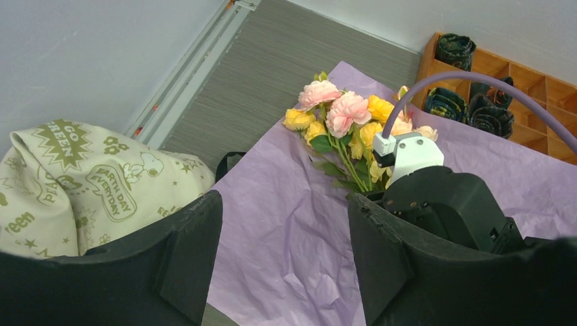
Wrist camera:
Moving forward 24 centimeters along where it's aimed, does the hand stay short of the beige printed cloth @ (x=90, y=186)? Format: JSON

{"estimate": false}

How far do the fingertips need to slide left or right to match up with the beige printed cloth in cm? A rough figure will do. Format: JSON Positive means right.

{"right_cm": -23}

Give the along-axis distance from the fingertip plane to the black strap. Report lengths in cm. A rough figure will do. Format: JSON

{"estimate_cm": 21}

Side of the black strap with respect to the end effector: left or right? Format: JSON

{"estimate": "left"}

